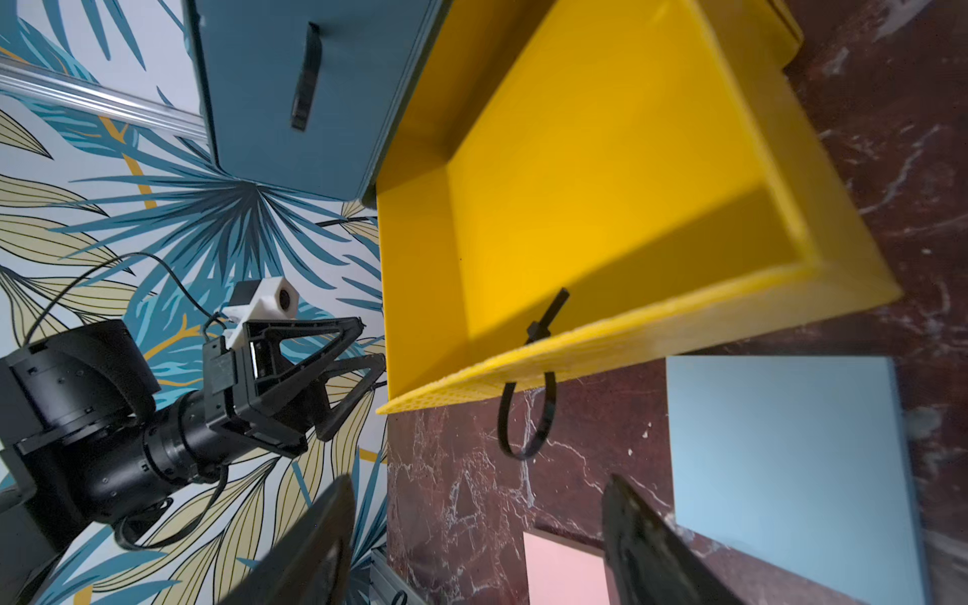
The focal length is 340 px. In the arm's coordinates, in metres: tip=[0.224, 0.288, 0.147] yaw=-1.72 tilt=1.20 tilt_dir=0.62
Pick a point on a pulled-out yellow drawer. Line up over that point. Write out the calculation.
Pulled-out yellow drawer: pixel (606, 158)
Where the gripper would land: (722, 458)
Offset right in the image ≈ -0.001 m
Offset up in the image ≈ 0.127 m
Image right, in the arm's axes = (cos(yaw), sin(yaw)) = (cos(-1.72), sin(-1.72)) = (-0.149, -0.989)
Image up, in the arm's axes = (-sin(yaw), cos(yaw)) = (0.989, -0.149)
Move = offset right * image right + offset up * image up = -0.001 * (-0.149, -0.989) + 0.127 * (0.989, -0.149) = (0.126, -0.018) m
New position = tip + move = (0.224, 0.288) + (0.126, -0.018) = (0.350, 0.270) m
Length of the move = sqrt(0.126^2 + (-0.018)^2) = 0.127 m
Lined up already (within 0.02 m)? 0.127 >= 0.02, so no
